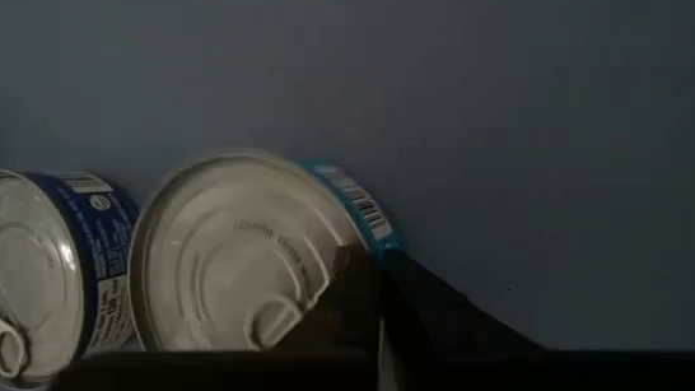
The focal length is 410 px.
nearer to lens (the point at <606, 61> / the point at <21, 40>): the point at <606, 61>
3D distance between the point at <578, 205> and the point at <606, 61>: 1.6in
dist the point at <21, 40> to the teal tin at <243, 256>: 6.6in
